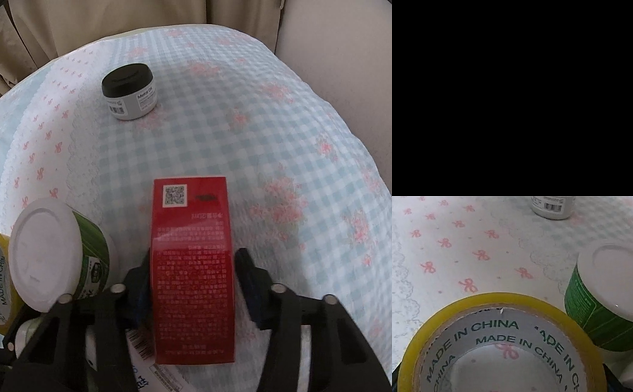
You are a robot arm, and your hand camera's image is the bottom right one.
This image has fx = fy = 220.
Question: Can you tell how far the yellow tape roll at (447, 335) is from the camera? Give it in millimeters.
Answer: That's 96 mm.

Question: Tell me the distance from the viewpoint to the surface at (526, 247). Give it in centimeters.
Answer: It's about 17.9 cm away.

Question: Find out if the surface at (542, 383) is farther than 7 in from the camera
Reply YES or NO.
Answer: NO

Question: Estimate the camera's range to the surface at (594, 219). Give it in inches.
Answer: Its depth is about 9.3 in.

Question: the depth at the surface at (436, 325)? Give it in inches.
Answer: I'd say 3.7 in.

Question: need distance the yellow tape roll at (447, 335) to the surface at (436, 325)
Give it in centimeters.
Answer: Around 0.7 cm, point to point.

